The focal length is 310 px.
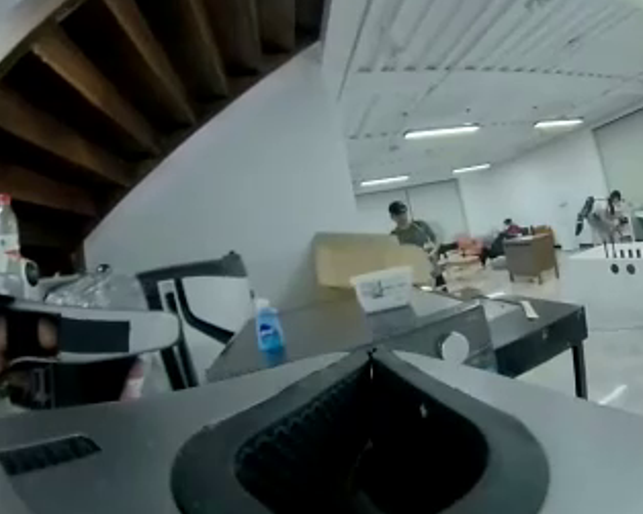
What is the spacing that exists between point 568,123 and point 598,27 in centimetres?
253.9

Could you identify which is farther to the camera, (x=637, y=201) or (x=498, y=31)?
(x=637, y=201)

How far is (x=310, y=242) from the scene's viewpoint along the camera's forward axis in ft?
6.828

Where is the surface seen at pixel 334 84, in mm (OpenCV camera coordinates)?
(82, -1436, 2343)

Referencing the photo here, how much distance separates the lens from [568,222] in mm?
4388

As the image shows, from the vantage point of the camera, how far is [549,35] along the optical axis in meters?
1.995

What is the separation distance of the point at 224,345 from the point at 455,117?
437.3 cm

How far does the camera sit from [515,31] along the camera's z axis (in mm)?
1985

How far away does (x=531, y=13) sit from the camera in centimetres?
170.7

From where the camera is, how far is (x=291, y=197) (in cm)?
204.3

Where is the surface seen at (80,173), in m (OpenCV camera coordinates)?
(-1.294, -0.391, 1.433)

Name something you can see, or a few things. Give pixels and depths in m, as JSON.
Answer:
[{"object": "machine", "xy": [377, 320], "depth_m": 0.730}]

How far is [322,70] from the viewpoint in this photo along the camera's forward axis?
2023 mm

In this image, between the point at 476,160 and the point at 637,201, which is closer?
the point at 637,201

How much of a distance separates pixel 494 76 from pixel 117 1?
3.561 m

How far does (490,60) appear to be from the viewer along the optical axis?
249.9 centimetres

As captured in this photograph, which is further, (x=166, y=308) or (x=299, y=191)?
(x=299, y=191)

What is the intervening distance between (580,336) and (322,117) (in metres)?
2.028
